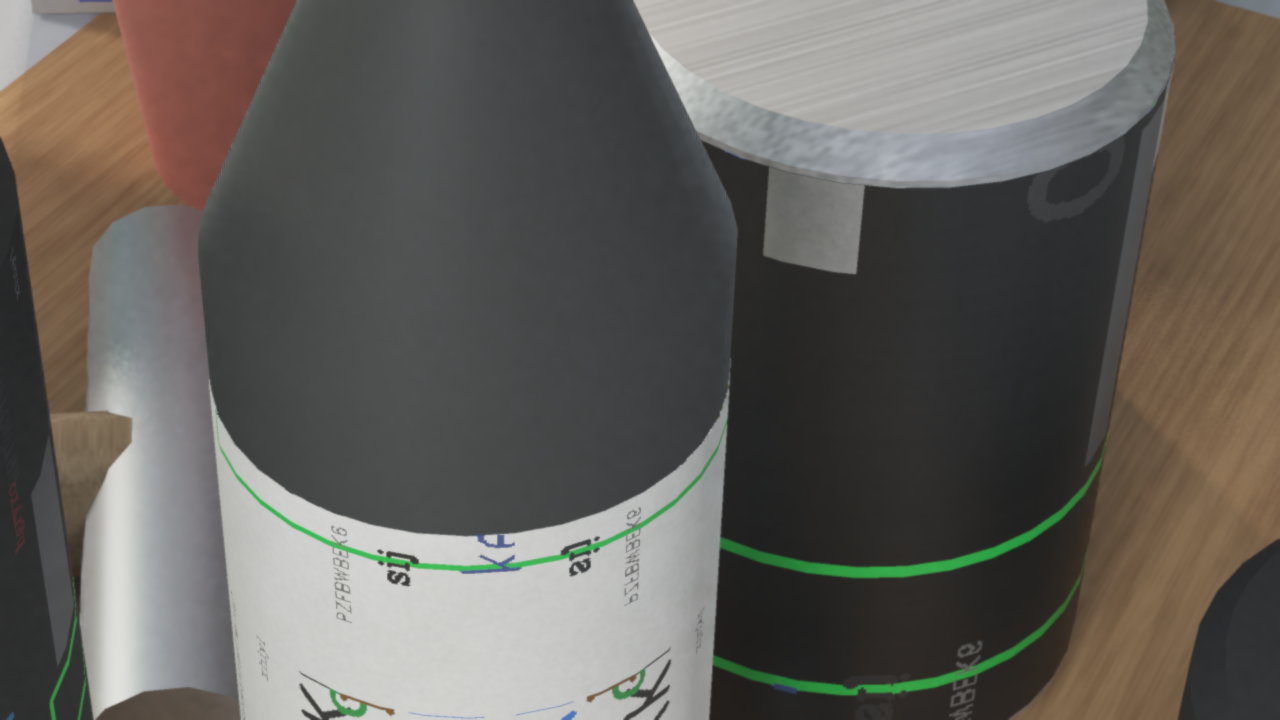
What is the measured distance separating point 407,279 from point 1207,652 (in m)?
0.152

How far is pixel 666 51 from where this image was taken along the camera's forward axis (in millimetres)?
337

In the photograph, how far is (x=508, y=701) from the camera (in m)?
0.291

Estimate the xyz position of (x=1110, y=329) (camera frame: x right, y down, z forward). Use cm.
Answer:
(6.2, -0.4, 36.0)

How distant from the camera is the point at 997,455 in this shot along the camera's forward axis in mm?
356

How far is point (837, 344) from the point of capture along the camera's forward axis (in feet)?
1.118

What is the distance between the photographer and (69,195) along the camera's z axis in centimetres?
49.7

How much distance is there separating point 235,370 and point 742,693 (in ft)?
0.420

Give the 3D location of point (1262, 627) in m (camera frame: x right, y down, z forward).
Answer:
(0.084, 0.036, 0.369)

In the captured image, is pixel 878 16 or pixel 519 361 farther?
pixel 878 16

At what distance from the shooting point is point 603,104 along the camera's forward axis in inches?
10.34

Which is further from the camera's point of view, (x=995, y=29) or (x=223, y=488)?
(x=995, y=29)

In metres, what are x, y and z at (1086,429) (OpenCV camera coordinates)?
(0.060, 0.009, 0.369)

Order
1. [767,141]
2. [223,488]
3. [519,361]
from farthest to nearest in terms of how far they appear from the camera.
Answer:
1. [767,141]
2. [223,488]
3. [519,361]

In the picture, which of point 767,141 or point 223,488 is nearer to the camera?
point 223,488

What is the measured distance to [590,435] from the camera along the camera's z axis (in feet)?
0.891

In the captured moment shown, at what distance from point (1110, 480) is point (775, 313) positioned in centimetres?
12.2

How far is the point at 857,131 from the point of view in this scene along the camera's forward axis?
12.80 inches

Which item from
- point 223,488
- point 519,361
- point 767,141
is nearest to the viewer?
point 519,361

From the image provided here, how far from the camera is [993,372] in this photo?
346 mm

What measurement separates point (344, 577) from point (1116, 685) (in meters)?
0.163

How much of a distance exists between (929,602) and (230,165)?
13.3cm

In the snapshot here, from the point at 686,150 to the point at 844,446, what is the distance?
8.5 cm
